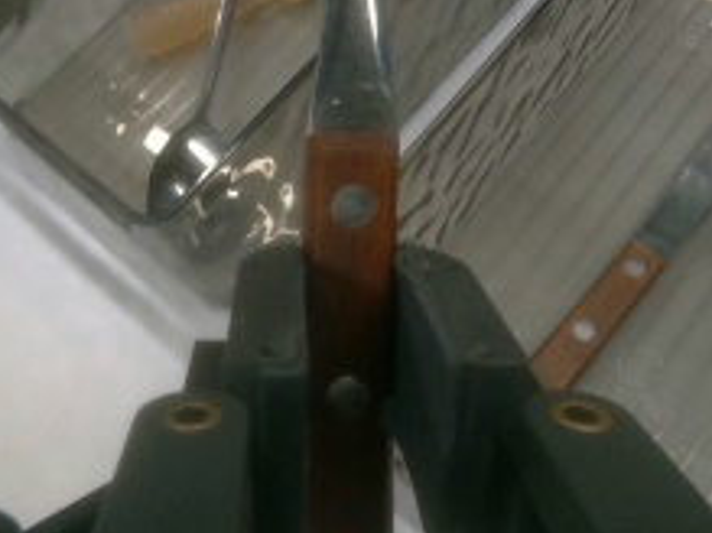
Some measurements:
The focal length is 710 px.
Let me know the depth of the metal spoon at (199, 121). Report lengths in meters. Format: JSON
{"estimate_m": 0.289}

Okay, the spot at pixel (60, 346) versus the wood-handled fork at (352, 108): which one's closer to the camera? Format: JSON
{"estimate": "wood-handled fork at (352, 108)"}

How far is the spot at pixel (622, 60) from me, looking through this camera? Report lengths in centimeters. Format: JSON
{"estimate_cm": 28.1}

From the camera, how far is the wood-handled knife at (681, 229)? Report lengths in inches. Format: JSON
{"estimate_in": 9.9}

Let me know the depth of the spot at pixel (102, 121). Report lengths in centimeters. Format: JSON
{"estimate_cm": 29.7}

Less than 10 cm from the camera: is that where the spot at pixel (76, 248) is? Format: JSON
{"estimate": false}

